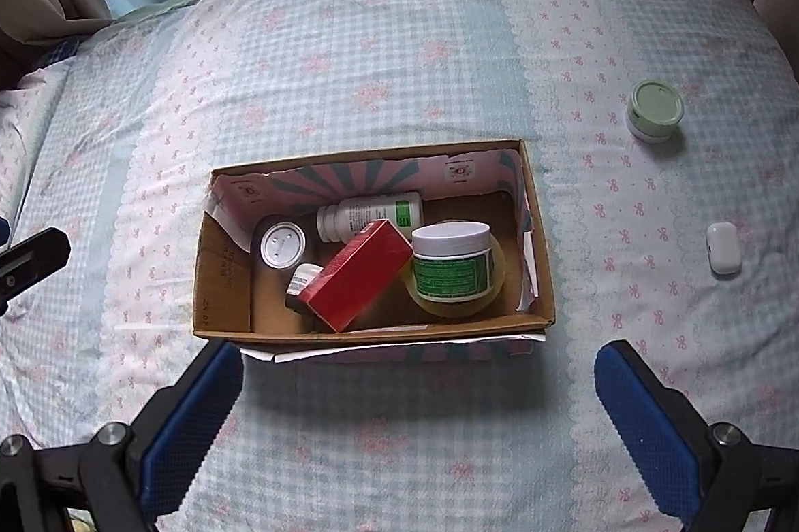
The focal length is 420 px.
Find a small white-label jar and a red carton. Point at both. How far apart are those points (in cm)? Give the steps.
Small white-label jar: pixel (300, 282), depth: about 39.2 cm
Red carton: pixel (357, 284), depth: about 36.0 cm
Offset across the image: about 6.1 cm
Depth offset = 39.2 - 36.0 = 3.2 cm
Total distance = sqrt(offset across the image^2 + depth offset^2) = sqrt(6.1^2 + 3.2^2) = 6.9 cm
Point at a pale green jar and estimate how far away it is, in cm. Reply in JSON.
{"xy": [655, 109], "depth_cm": 41.9}
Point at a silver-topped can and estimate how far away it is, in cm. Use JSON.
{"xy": [281, 244], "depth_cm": 42.2}
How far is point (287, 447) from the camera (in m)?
0.379
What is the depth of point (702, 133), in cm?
43.5
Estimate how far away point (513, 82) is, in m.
0.498
